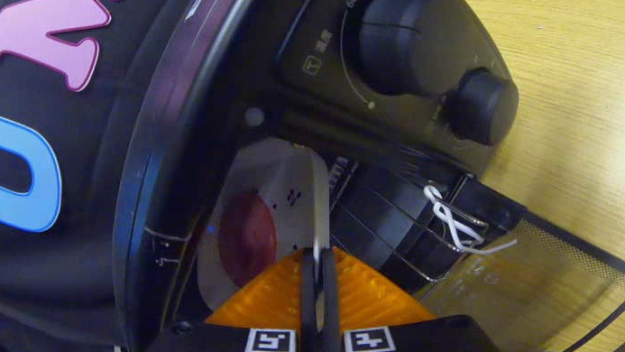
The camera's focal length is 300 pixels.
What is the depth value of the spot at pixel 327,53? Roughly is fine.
Around 7 cm
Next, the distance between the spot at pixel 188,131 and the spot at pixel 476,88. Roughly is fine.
Around 11 cm
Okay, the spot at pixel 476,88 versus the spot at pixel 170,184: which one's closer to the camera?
The spot at pixel 170,184
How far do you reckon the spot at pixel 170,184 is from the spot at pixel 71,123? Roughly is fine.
Around 61 cm
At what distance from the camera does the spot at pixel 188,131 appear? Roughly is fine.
Around 6 cm
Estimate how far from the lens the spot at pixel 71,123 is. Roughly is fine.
Around 45 cm
